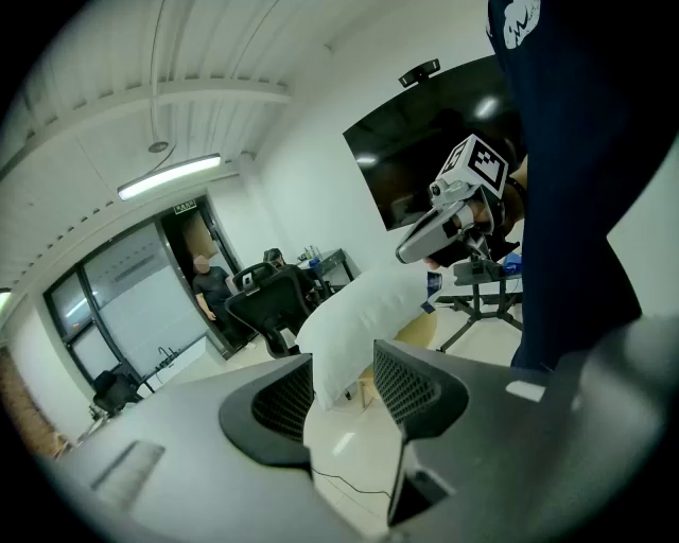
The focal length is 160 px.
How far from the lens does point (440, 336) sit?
1.171 meters

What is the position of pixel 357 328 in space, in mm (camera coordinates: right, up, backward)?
(45, -181, -453)

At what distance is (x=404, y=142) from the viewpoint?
2.246ft

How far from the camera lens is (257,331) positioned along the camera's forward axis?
3.414 feet

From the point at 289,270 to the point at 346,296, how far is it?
51.5cm

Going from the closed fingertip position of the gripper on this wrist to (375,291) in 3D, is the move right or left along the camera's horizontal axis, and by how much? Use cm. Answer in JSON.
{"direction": "right", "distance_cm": 11.0}

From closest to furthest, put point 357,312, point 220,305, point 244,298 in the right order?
point 357,312, point 244,298, point 220,305

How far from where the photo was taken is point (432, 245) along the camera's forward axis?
0.175 metres

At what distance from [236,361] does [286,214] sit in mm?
2451

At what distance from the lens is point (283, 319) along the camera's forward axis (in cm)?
110.2

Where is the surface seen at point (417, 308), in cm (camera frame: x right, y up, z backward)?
(26.2, -14.3, -51.6)

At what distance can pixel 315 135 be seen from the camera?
1.389 m

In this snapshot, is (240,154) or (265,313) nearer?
(265,313)

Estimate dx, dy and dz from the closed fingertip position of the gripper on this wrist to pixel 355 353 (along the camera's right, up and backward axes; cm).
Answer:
(3.0, -18.4, -29.5)

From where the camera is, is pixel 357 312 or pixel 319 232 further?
pixel 319 232

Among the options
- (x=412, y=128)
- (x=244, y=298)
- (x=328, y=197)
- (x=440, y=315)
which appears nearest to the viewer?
(x=412, y=128)

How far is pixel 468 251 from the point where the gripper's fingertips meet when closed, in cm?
21.5

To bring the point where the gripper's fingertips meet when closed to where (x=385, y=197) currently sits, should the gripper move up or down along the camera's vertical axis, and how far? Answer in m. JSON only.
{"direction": "up", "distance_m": 0.478}

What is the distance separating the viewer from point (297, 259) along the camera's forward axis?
2517mm

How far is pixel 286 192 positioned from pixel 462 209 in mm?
2359

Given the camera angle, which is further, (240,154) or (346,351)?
(240,154)

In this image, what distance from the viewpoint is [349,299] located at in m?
0.562

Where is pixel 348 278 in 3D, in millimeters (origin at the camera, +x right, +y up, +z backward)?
(88, -151, -2109)

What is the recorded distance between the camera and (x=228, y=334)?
2286 millimetres

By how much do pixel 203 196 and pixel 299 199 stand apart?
1858 mm

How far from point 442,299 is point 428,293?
118.3cm

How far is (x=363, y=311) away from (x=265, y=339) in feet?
3.199
